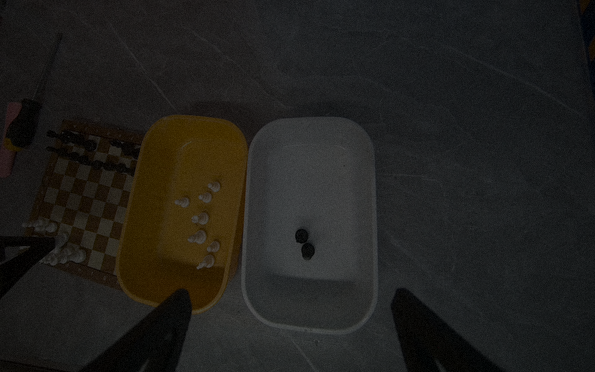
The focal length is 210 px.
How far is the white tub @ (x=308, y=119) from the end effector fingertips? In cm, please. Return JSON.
{"result_cm": 22.2}
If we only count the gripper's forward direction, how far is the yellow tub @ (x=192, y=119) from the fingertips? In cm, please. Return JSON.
{"result_cm": 24.5}
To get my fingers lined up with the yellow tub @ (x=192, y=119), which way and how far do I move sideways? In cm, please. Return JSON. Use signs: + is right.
{"right_cm": -13.7}
